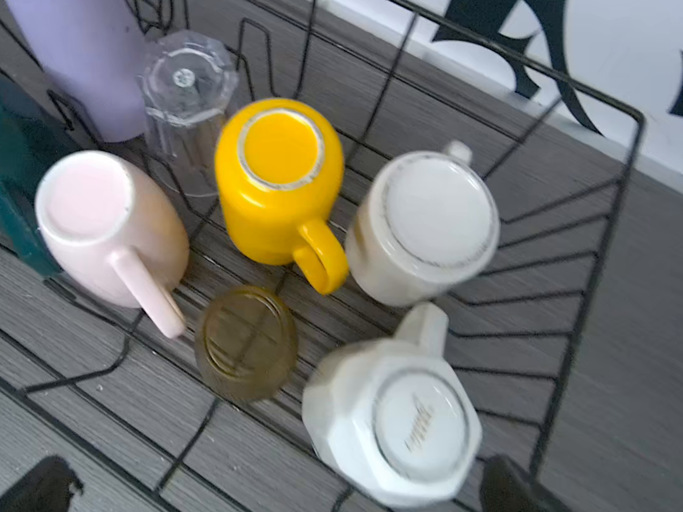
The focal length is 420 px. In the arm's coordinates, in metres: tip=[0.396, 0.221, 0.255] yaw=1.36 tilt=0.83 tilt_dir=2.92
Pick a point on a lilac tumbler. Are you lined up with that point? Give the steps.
Lilac tumbler: pixel (73, 28)
Spot straight below the gripper: (269, 428)
Offset right in the image ≈ -0.124 m
Offset up in the image ≈ 0.220 m
Image right, in the arm's axes = (cos(yaw), sin(yaw)) = (cos(1.36), sin(1.36)) = (0.209, 0.978)
Image up, in the arm's axes = (-sin(yaw), cos(yaw)) = (-0.978, 0.209)
Move = offset right × image right + offset up × image up = -0.124 × (0.209, 0.978) + 0.220 × (-0.978, 0.209) = (-0.241, -0.075) m
Target = tip + move = (0.396, 0.221) + (-0.241, -0.075) = (0.155, 0.146) m
Length of the move = √((-0.241)² + (-0.075)²) = 0.252 m
Lined up (within 0.02 m)? 0.252 ≥ 0.02, so no
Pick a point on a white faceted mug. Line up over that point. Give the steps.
White faceted mug: pixel (392, 415)
Spot straight below the gripper: (269, 428)
Offset right in the image ≈ 0.056 m
Offset up in the image ≈ 0.010 m
Image right, in the arm's axes = (cos(yaw), sin(yaw)) = (cos(1.36), sin(1.36)) = (0.209, 0.978)
Image up, in the arm's axes = (-sin(yaw), cos(yaw)) = (-0.978, 0.209)
Move = offset right × image right + offset up × image up = 0.056 × (0.209, 0.978) + 0.010 × (-0.978, 0.209) = (0.002, 0.057) m
Target = tip + move = (0.396, 0.221) + (0.002, 0.057) = (0.398, 0.278) m
Length of the move = √(0.002² + 0.057²) = 0.057 m
Lined up before the move (within 0.02 m)? 0.057 ≥ 0.02, so no
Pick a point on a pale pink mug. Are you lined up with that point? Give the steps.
Pale pink mug: pixel (106, 224)
Spot straight below the gripper: (269, 428)
Offset right in the image ≈ -0.089 m
Offset up in the image ≈ 0.100 m
Image right, in the arm's axes = (cos(yaw), sin(yaw)) = (cos(1.36), sin(1.36)) = (0.209, 0.978)
Image up, in the arm's axes = (-sin(yaw), cos(yaw)) = (-0.978, 0.209)
Move = offset right × image right + offset up × image up = -0.089 × (0.209, 0.978) + 0.100 × (-0.978, 0.209) = (-0.116, -0.066) m
Target = tip + move = (0.396, 0.221) + (-0.116, -0.066) = (0.280, 0.155) m
Length of the move = √((-0.116)² + (-0.066)²) = 0.133 m
Lined up (within 0.02 m)? 0.133 ≥ 0.02, so no
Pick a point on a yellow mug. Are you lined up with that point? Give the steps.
Yellow mug: pixel (277, 178)
Spot straight below the gripper: (269, 428)
Offset right in the image ≈ 0.002 m
Offset up in the image ≈ 0.128 m
Image right, in the arm's axes = (cos(yaw), sin(yaw)) = (cos(1.36), sin(1.36)) = (0.209, 0.978)
Image up, in the arm's axes = (-sin(yaw), cos(yaw)) = (-0.978, 0.209)
Move = offset right × image right + offset up × image up = 0.002 × (0.209, 0.978) + 0.128 × (-0.978, 0.209) = (-0.125, 0.029) m
Target = tip + move = (0.396, 0.221) + (-0.125, 0.029) = (0.271, 0.250) m
Length of the move = √((-0.125)² + 0.029²) = 0.128 m
Lined up (within 0.02 m)? 0.128 ≥ 0.02, so no
